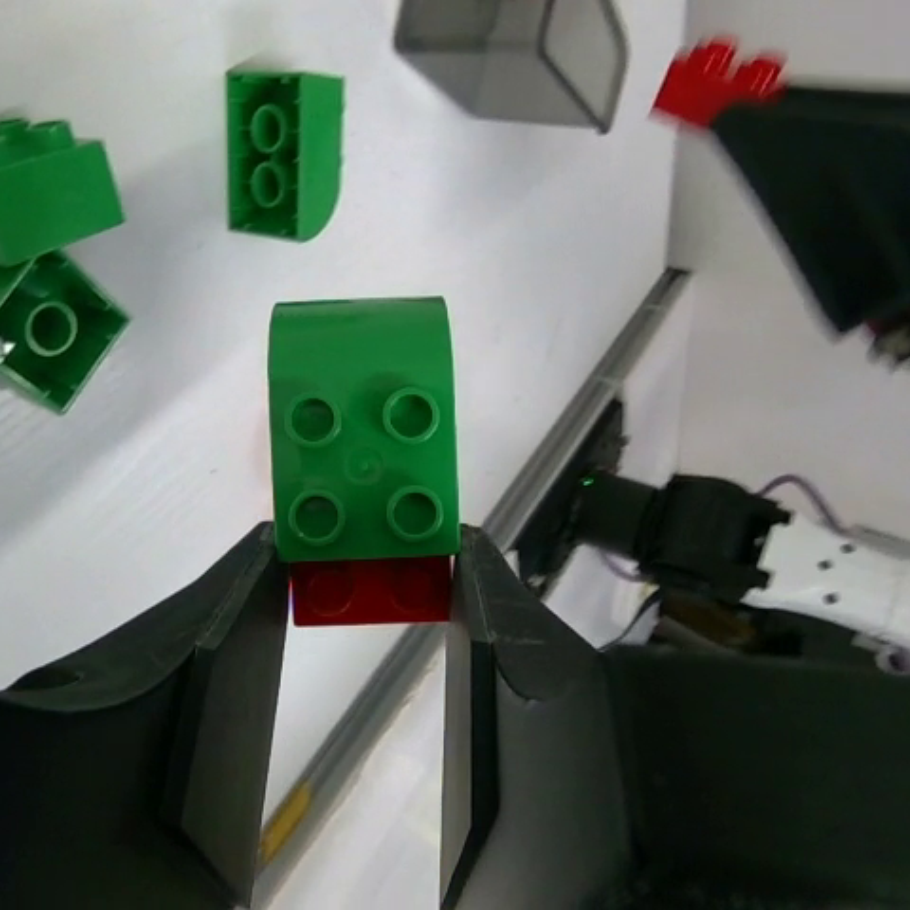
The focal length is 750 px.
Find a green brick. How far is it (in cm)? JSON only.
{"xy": [364, 469], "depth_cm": 12.6}
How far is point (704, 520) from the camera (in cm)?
51.9
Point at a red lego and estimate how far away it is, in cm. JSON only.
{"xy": [702, 84], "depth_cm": 23.6}
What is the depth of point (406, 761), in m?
0.48
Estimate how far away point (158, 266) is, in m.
0.22
